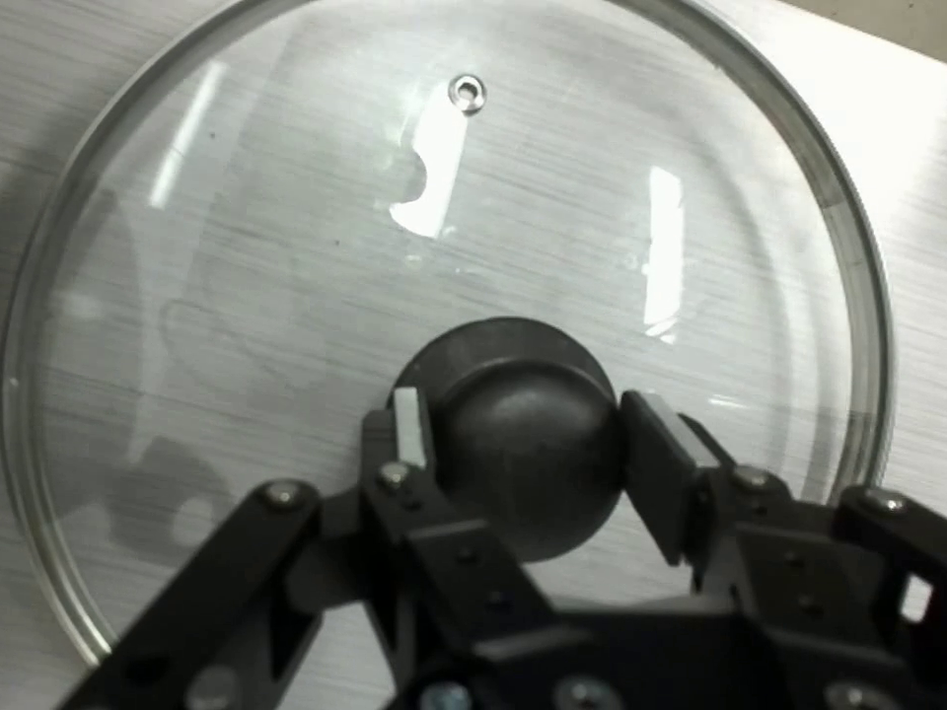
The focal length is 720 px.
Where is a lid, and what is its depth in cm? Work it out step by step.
Position in the image: (377, 171)
Edges: (3, 366), (848, 181)
Apparent span = sqrt((848 - 3)**2 + (366 - 181)**2) = 865 px
Real span ~ 23.9 cm
Distance = focal length * real span / apparent span = 720 * 23.9 / 865 = 19.9 cm
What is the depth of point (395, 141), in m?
0.21
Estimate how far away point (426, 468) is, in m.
0.13
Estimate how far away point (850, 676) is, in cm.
7.6
